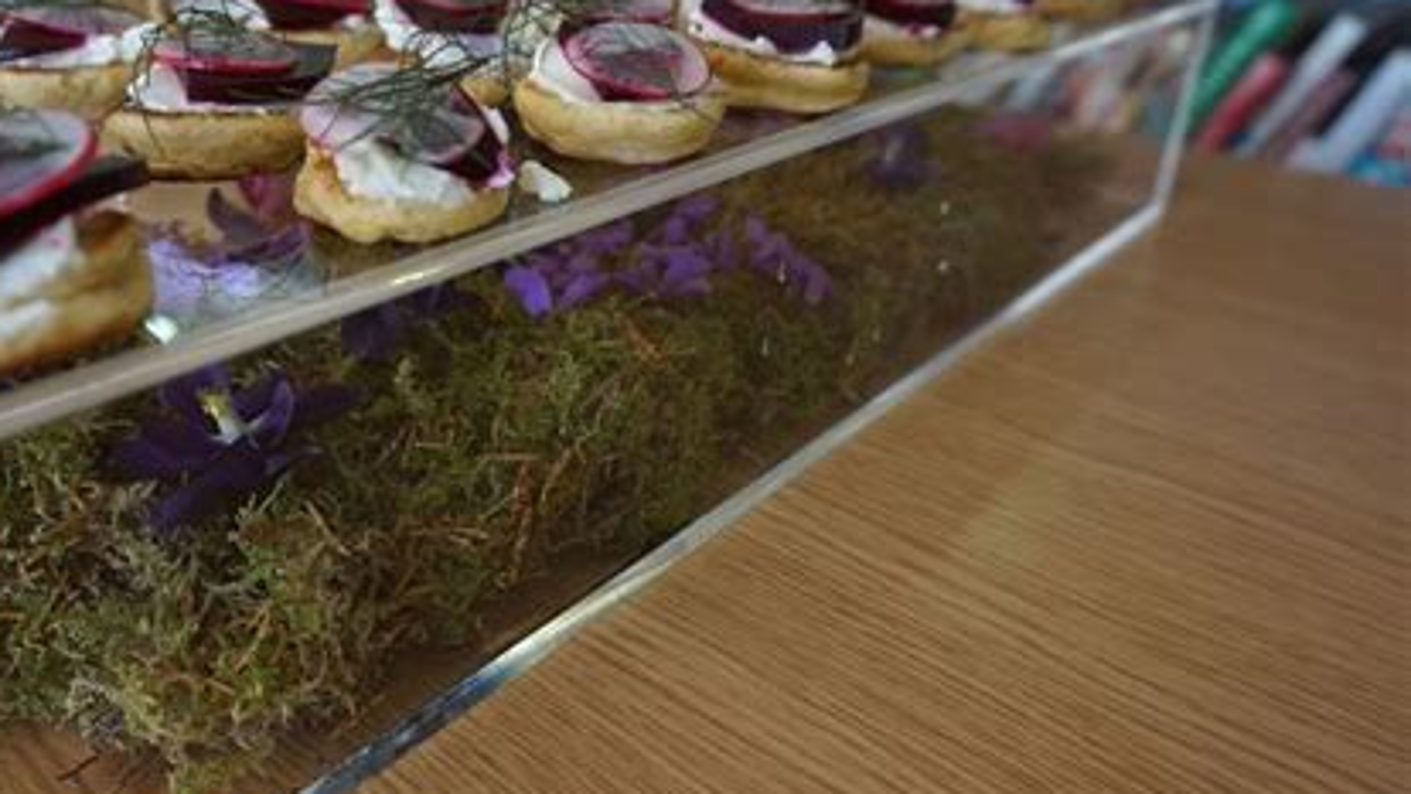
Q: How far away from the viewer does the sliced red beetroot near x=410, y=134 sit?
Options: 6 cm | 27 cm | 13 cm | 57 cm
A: 27 cm
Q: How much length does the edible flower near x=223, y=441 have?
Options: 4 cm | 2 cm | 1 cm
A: 4 cm
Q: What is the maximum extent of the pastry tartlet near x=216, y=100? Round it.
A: 5 cm
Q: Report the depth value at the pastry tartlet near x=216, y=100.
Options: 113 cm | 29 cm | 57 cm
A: 29 cm
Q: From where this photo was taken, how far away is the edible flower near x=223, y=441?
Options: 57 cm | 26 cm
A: 26 cm
